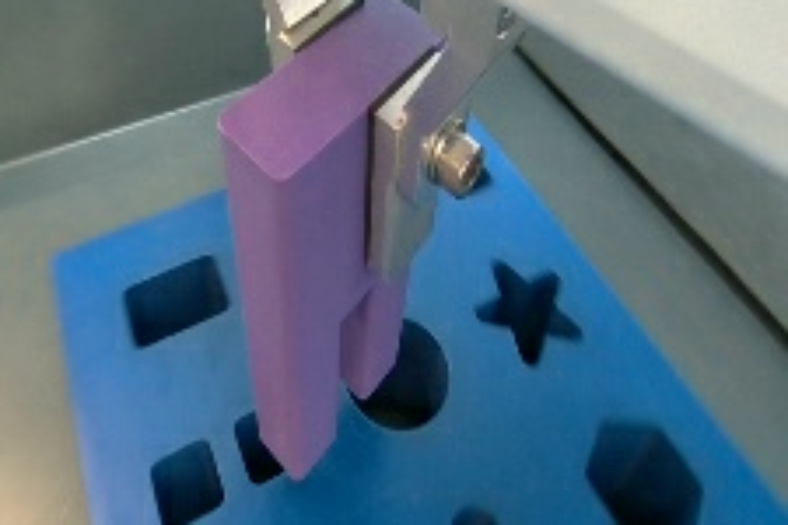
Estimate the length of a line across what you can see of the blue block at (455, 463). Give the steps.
True span ≈ 23.9 cm
Edge pixels: (92, 523), (714, 421)
Span in the image = √((714 - 92)² + (523 - 421)²) = 630 px
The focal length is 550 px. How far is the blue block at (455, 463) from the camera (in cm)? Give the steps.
Depth = focal length × true span / span in the image = 550 × 23.9 / 630 = 20.9 cm
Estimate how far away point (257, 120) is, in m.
0.116
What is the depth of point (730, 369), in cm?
29.2
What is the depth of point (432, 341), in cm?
23.5
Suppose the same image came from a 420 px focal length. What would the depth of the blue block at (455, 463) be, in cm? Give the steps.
Depth = focal length × true span / span in the image = 420 × 23.9 / 630 = 15.9 cm
